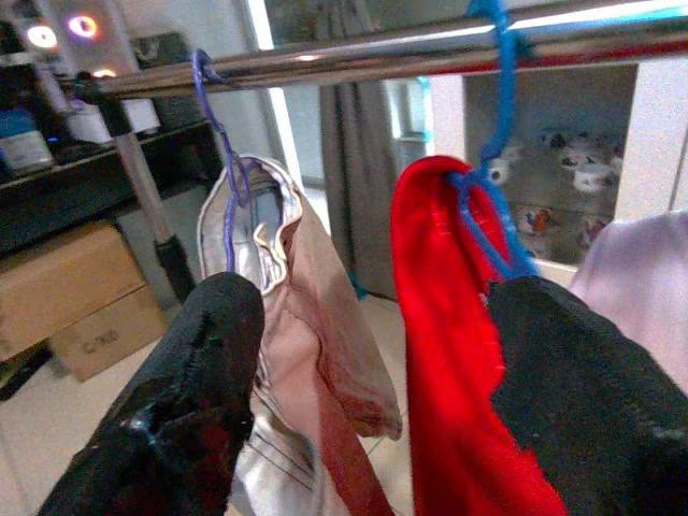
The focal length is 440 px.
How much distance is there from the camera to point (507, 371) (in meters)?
0.091

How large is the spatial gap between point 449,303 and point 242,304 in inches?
6.65

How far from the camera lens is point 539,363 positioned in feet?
0.263

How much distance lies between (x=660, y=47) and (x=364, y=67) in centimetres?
10.7

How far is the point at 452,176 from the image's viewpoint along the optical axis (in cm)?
22.9

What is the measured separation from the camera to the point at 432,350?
22.9cm

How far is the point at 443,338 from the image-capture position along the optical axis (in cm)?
23.1

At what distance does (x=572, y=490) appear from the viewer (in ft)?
0.231

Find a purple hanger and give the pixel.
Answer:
[229, 162]

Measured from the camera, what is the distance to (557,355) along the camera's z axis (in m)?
0.075

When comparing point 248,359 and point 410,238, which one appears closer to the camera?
point 248,359

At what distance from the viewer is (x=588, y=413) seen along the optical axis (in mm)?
67

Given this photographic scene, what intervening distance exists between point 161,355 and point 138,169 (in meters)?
0.495

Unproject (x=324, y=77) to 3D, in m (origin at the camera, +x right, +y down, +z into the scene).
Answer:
(-0.010, -0.086, 0.209)

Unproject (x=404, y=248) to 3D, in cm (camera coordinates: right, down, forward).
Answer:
(3.3, -0.3, 23.8)

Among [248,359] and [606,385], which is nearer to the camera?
[606,385]

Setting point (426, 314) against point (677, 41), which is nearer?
point (677, 41)
